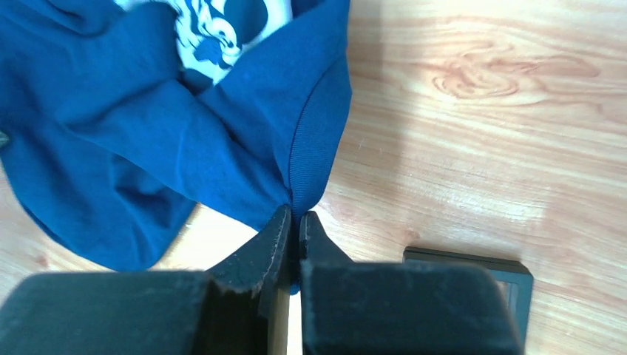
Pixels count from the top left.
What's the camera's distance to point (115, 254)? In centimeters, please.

It's 28.3 cm away.

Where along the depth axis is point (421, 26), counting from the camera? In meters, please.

I'd say 0.193 m.

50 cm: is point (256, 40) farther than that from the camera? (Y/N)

N

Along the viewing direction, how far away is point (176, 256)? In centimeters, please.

Roughly 27.4 cm from the viewpoint.

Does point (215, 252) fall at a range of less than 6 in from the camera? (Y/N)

N

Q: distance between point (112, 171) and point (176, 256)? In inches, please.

About 3.6 in apart.

